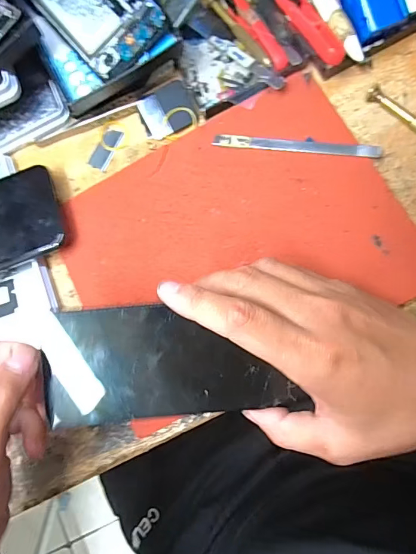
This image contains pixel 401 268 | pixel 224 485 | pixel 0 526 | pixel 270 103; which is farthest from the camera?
pixel 224 485

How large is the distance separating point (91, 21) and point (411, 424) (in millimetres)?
352

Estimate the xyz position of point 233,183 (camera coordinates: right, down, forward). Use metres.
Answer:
(0.021, -0.076, 0.317)

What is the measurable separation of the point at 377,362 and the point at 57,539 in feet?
3.50

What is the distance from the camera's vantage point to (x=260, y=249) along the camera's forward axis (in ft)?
1.00

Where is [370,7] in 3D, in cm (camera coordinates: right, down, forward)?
(12.0, -20.0, 29.1)

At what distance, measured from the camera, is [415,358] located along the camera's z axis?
0.20m

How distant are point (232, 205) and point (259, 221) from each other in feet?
0.09

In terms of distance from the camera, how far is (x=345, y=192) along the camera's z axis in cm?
30.1

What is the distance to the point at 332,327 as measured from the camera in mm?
200

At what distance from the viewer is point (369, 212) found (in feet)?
0.97

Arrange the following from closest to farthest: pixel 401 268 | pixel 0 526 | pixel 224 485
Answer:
pixel 0 526 < pixel 401 268 < pixel 224 485

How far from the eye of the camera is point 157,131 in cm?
33.4

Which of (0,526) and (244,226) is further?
(244,226)

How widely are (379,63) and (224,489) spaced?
0.44 meters

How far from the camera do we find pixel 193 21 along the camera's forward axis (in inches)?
13.38

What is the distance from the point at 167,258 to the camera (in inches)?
12.43

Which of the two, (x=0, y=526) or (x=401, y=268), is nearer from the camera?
(x=0, y=526)

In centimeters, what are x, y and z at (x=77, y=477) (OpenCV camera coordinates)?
(-10.0, 15.4, 30.2)

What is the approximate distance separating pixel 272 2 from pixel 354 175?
0.524 feet

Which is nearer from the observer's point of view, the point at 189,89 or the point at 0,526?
the point at 0,526

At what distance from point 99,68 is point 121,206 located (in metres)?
0.11

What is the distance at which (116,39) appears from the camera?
0.31 metres
